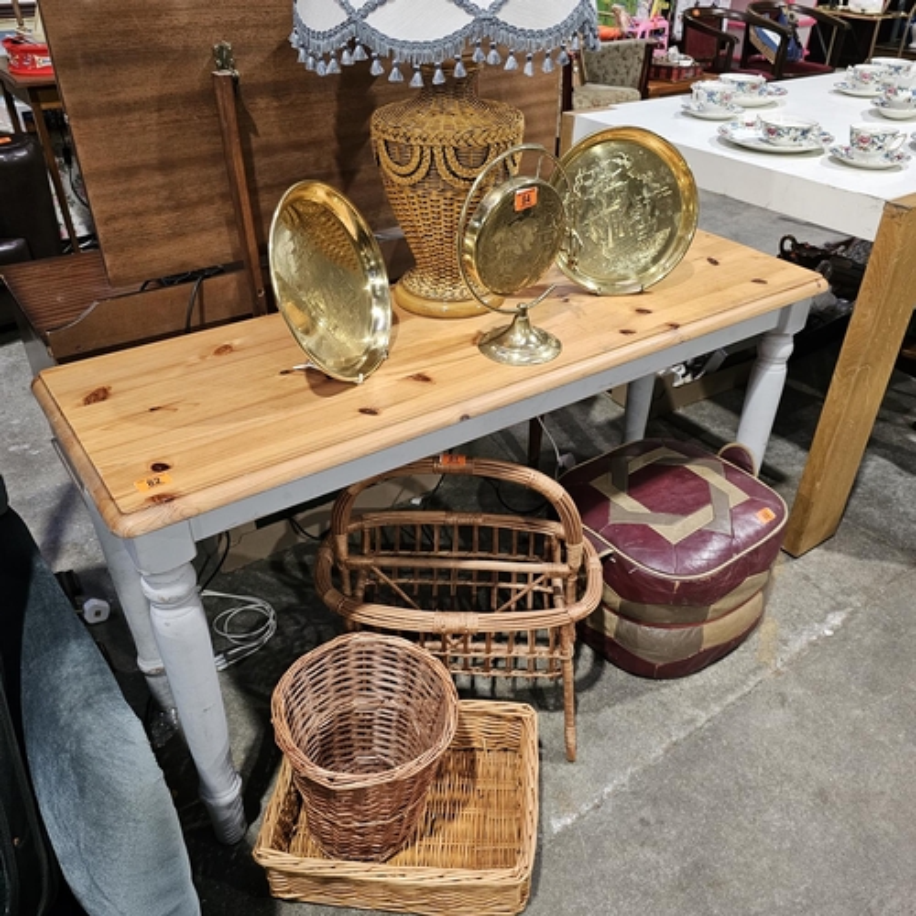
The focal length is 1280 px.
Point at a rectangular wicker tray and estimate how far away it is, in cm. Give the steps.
Pixel: (447, 836)
Opposite edges: (272, 891), (535, 788)
Span in pixels = √((535 - 272)² + (891 - 788)²) = 282 px
True span ≈ 40.0 cm
Distance from the camera = focal length · true span / span in pixels = 1280 · 40.0 / 282 = 181.6 cm
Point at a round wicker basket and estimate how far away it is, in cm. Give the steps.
Pixel: (365, 739)
Opposite edges: (356, 858), (370, 634)
Span in pixels = √((370 - 356)² + (858 - 634)²) = 224 px
True span ≈ 32.0 cm
Distance from the camera = focal length · true span / span in pixels = 1280 · 32.0 / 224 = 182.9 cm
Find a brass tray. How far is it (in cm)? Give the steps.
Pixel: (330, 281)
Opposite edges: (301, 182), (359, 381)
Span in pixels = √((359 - 301)² + (381 - 182)²) = 207 px
True span ≈ 28.5 cm
Distance from the camera = focal length · true span / span in pixels = 1280 · 28.5 / 207 = 176.2 cm
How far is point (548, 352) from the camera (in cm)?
179.8
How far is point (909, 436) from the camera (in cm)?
280.7
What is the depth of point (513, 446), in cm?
274.7
